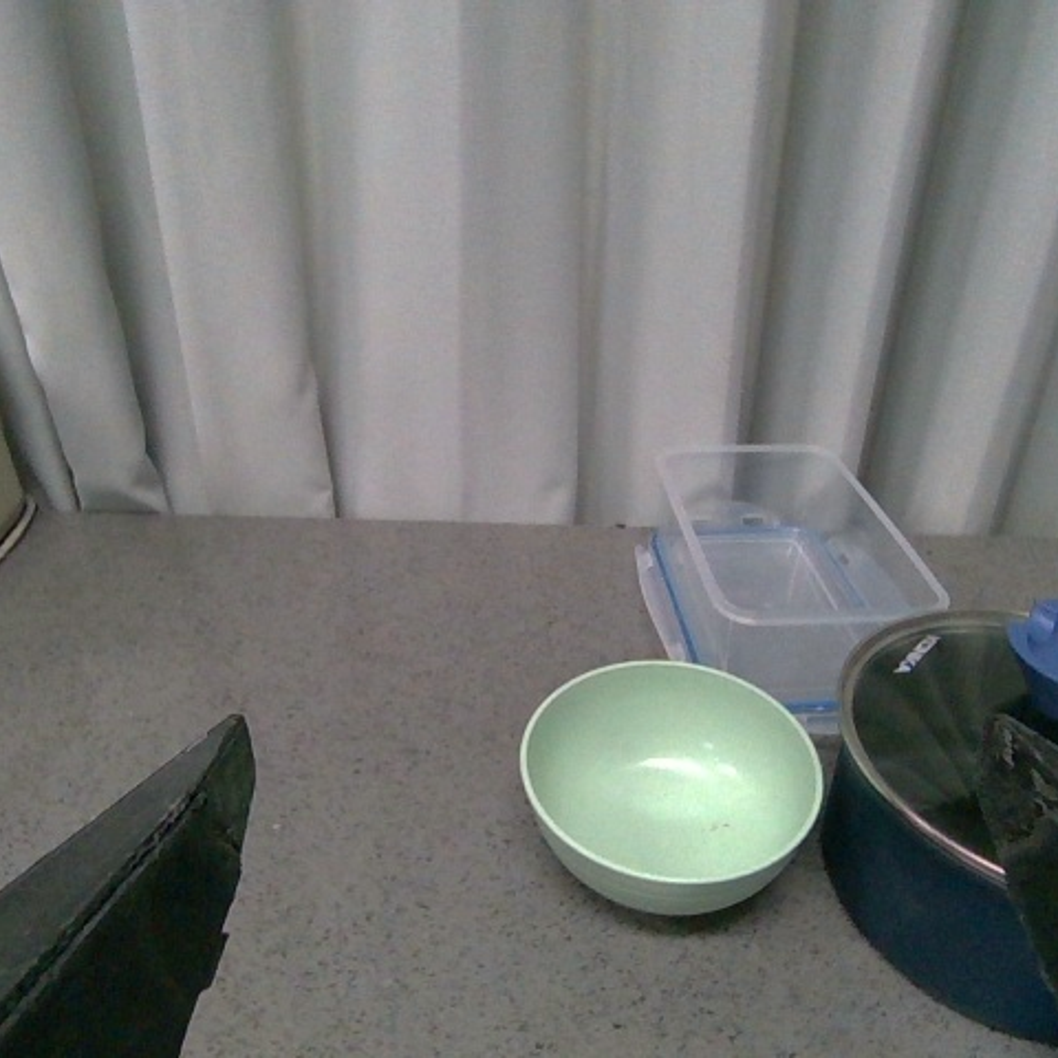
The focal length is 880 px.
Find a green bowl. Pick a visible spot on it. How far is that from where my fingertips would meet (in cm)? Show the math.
Where the fingertips would meet: pixel (594, 736), depth ≈ 10.0 cm
Green bowl: pixel (673, 781), depth ≈ 44.1 cm
Ahead = object depth - fingertip depth = 44.1 - 10.0 = 34.1 cm
Right of the fingertips ≈ 6.6 cm
Down from the fingertips ≈ 9.9 cm
Straight-line distance = √(ahead² + right² + down²) = √(34.1² + 6.6² + 9.9²) = 36.1 cm
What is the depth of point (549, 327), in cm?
61.5
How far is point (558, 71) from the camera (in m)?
0.534
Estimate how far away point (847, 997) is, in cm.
35.5
